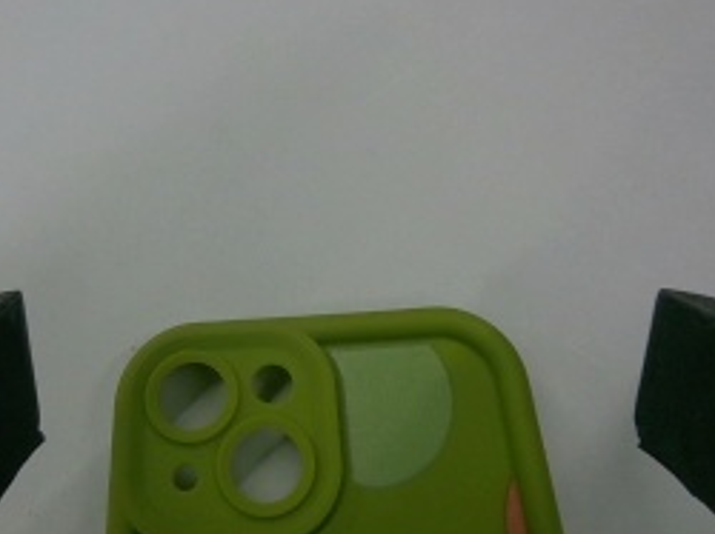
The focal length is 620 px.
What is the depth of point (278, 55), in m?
0.174
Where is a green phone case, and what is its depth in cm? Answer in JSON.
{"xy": [330, 481], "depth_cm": 10.9}
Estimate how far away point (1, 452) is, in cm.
7.9
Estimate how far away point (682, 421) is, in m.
0.076
